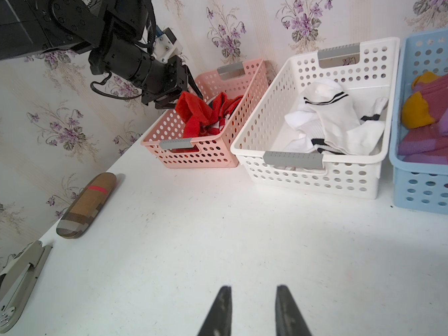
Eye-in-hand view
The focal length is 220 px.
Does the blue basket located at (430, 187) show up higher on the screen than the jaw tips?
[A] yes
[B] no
A
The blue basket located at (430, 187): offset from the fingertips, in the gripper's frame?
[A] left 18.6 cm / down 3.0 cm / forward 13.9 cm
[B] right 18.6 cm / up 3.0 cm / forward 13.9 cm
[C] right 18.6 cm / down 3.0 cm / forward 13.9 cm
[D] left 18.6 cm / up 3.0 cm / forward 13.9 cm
C
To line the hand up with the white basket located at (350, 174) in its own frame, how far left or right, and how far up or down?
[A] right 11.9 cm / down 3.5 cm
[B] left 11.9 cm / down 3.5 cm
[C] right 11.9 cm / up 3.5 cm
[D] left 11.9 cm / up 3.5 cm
A
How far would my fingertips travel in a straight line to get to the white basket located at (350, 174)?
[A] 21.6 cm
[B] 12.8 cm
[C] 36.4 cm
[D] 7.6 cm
A
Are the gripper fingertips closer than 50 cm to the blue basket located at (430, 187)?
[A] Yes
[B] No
A
